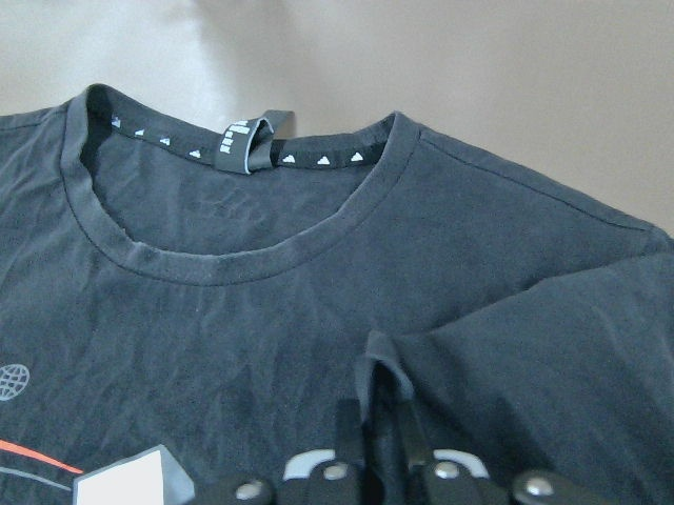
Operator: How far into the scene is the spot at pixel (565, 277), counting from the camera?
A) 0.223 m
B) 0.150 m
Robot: A)
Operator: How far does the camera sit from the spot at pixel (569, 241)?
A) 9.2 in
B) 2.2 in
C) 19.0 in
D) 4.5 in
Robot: A)
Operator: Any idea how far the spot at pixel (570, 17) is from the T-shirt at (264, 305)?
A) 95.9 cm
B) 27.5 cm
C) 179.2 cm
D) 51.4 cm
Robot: B)
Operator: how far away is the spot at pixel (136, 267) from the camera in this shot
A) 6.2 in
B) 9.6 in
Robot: B)
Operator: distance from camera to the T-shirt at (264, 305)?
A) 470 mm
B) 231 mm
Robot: B)
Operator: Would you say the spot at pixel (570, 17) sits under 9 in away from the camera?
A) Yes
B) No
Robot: B)
